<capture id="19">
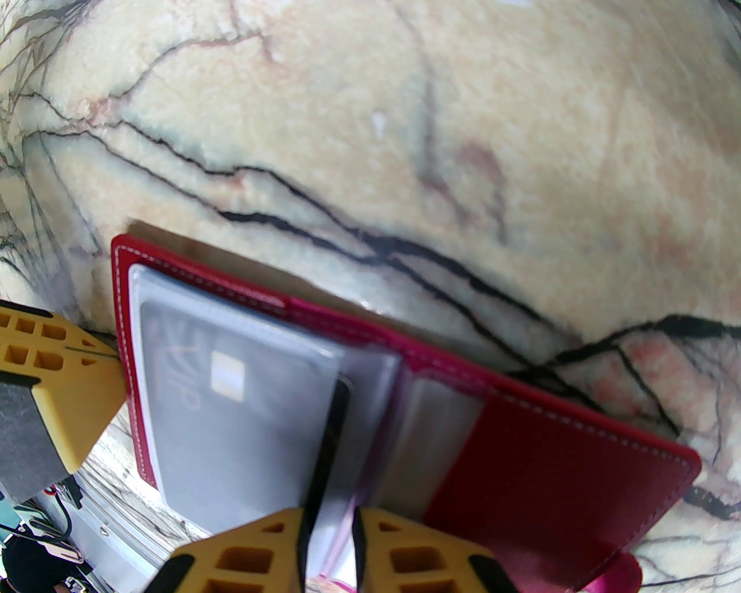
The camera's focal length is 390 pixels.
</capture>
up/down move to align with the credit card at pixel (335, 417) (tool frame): Up 0.029 m
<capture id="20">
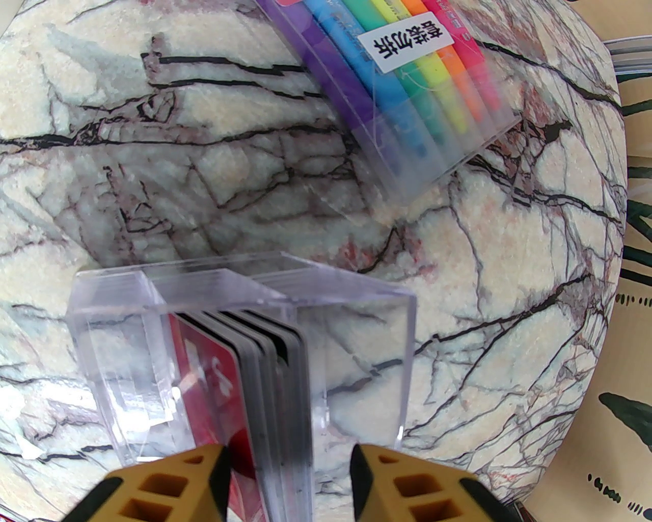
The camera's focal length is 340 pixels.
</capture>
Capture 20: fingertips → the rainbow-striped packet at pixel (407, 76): 0.140 m
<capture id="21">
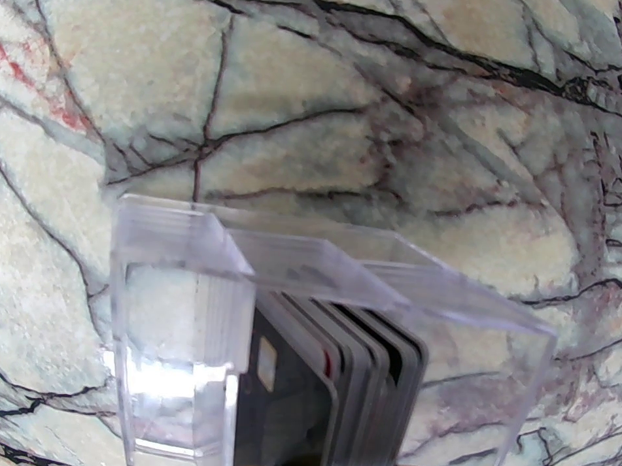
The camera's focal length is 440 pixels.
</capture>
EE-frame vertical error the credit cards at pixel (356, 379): Up 0.029 m
